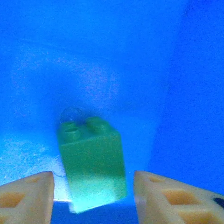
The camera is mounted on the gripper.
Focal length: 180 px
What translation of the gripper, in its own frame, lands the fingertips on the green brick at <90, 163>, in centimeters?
0.1cm to the left, 0.8cm up, 0.4cm forward
